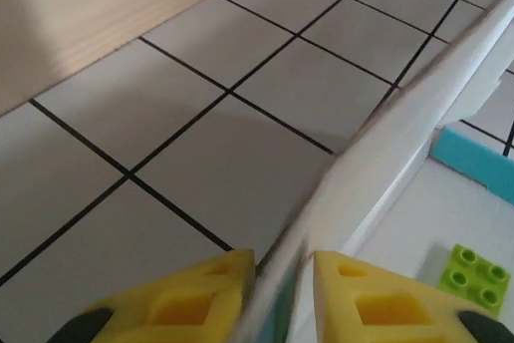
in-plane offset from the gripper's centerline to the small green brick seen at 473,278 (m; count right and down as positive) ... (0.106, 0.099)
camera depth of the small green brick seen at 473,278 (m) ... 0.216
